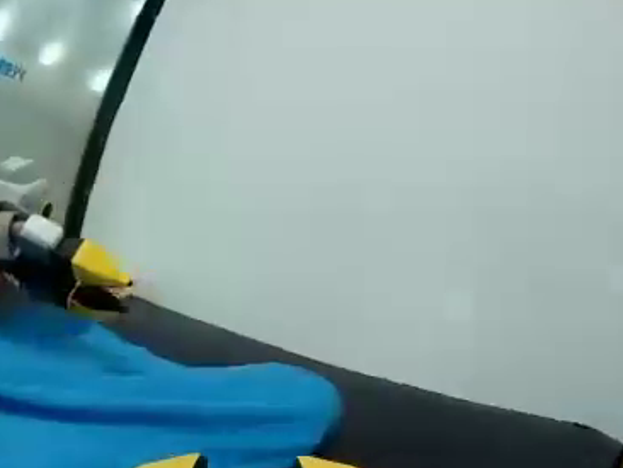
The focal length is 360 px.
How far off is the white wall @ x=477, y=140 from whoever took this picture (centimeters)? Estimated at 61.2 cm.
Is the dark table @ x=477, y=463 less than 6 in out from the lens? No.
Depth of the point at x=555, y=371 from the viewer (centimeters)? The depth is 48.1 cm.
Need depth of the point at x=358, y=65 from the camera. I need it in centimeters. About 73.0 cm.
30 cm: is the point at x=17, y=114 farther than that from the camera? Yes.
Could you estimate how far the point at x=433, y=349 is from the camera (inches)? Maybe 22.3 in.
